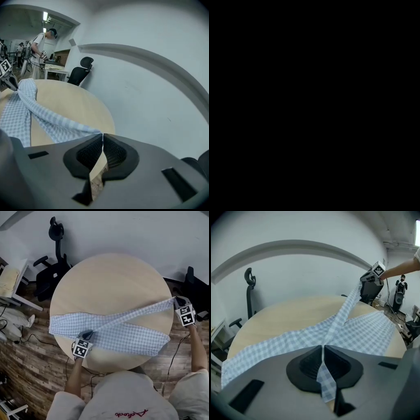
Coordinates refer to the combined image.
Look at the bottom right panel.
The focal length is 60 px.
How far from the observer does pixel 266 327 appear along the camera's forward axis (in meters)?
0.278

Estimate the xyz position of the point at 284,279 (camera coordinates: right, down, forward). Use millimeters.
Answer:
(-467, -524, 794)

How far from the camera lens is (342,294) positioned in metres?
1.158

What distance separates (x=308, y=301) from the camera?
1.769 feet

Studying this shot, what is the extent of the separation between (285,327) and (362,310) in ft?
1.575

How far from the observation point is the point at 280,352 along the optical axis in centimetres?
15.4

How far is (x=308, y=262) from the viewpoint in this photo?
787mm

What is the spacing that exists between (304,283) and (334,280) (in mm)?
600

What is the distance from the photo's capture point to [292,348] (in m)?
0.165

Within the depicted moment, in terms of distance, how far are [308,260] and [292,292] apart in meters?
0.562

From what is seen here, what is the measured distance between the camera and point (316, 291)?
3.481 feet

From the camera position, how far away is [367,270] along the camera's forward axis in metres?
1.237

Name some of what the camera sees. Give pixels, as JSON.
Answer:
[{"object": "pants", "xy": [330, 330]}]

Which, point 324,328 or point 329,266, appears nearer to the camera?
point 324,328

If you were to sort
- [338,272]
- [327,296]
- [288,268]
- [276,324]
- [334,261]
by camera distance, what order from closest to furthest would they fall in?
1. [276,324]
2. [327,296]
3. [288,268]
4. [334,261]
5. [338,272]

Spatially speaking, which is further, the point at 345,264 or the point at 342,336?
the point at 345,264

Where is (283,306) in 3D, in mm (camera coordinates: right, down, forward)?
(-267, -76, 489)

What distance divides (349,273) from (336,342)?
5.144ft
